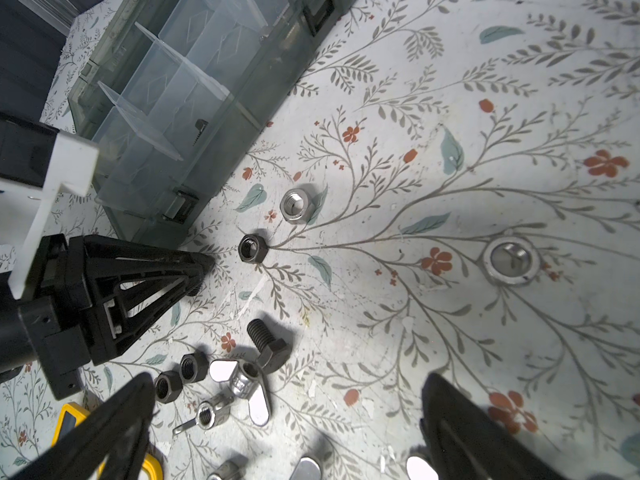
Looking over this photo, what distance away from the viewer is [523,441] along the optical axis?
14.4 centimetres

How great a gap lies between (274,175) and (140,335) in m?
0.155

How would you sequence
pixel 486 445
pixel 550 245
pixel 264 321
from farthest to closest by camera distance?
1. pixel 264 321
2. pixel 550 245
3. pixel 486 445

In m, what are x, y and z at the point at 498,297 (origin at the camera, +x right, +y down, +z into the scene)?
(0.095, 0.029, 0.158)

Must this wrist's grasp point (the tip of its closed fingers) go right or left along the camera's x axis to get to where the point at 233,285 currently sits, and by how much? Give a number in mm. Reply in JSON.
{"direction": "left", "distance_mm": 62}

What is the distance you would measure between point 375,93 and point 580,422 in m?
0.209

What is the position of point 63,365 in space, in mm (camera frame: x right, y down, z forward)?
(-146, 67, 138)

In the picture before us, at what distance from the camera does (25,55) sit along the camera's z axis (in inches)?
18.90

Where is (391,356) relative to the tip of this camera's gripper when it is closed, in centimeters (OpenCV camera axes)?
(5.4, 1.7, 7.6)

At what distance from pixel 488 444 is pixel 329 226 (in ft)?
0.471

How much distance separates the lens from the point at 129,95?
0.812 ft

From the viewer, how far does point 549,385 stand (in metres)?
0.145

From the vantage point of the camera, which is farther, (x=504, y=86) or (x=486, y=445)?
(x=504, y=86)

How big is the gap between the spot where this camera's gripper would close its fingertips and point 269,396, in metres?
0.115

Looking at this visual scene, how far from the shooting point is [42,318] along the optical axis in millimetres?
125

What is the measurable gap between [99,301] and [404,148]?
220mm

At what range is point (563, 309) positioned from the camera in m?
0.149

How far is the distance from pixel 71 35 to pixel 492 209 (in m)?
0.771

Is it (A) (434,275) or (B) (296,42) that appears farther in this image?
(B) (296,42)

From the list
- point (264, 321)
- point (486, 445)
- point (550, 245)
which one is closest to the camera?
point (486, 445)

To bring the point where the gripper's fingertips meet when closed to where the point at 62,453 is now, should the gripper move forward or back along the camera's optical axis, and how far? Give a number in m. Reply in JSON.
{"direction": "back", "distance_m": 0.040}

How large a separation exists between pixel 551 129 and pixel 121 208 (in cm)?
33.3

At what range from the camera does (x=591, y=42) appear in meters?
0.167

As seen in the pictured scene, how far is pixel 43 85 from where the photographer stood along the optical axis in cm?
51.1

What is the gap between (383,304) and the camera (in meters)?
0.178

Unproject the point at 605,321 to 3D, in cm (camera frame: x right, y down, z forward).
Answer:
(13.1, 3.5, 14.3)
